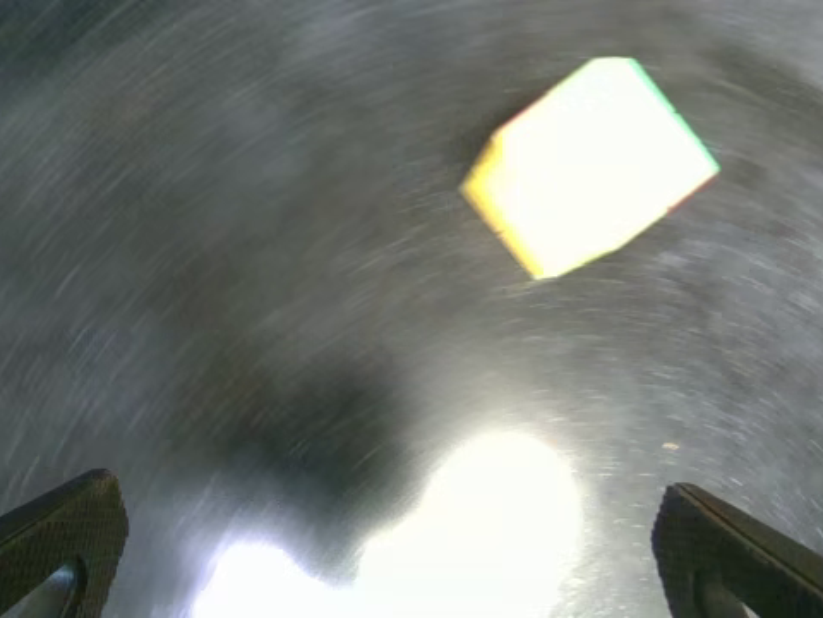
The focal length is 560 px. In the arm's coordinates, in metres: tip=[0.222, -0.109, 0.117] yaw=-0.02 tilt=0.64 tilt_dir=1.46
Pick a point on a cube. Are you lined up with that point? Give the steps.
Cube: pixel (590, 165)
Where the gripper would land if lowered straight down: (370, 436)
Gap right in the image ≈ 0.072 m
Gap up in the image ≈ 0.096 m
Image right, in the arm's axes = (cos(yaw), sin(yaw)) = (cos(-0.02), sin(-0.02)) = (1.000, -0.020)
Image up, in the arm's axes = (-sin(yaw), cos(yaw)) = (0.020, 1.000)
Move = gap right × image right + gap up × image up = 0.072 × (1.000, -0.020) + 0.096 × (0.020, 1.000) = (0.074, 0.095) m
Target = tip + move = (0.222, -0.109) + (0.074, 0.095) = (0.296, -0.014) m
Length of the move = √(0.074² + 0.095²) = 0.120 m
Lined up (within 0.02 m)? 0.120 ≥ 0.02, so no
